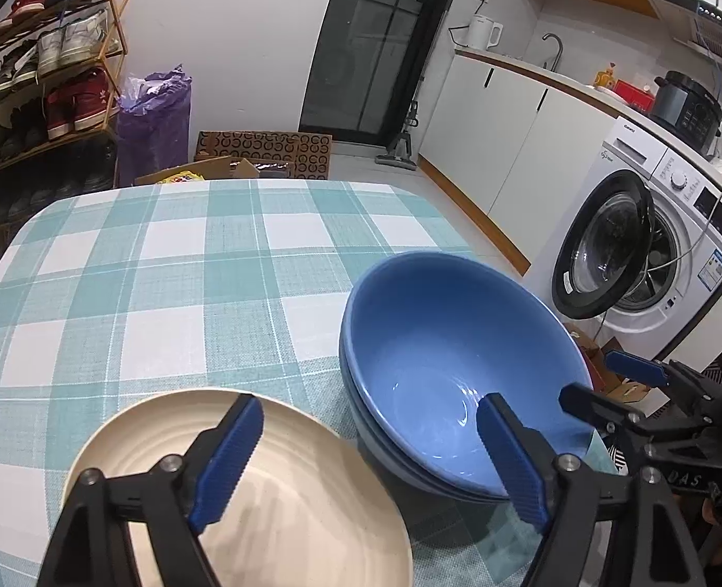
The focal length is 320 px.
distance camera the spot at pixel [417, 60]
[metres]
1.505
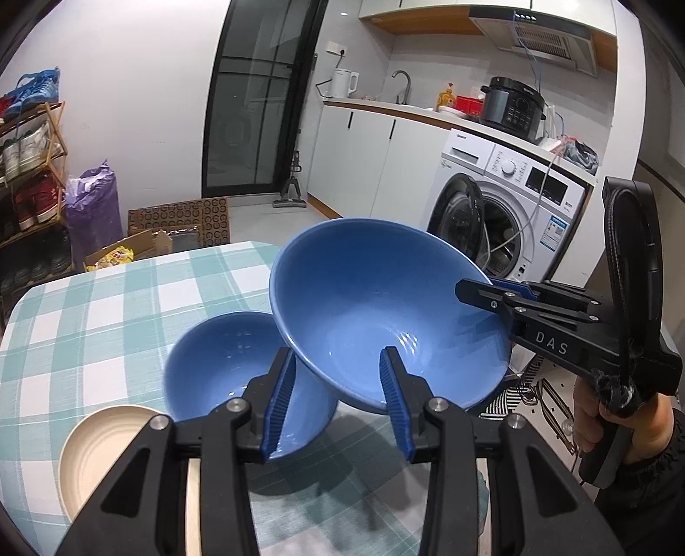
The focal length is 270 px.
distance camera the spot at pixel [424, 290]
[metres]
0.232
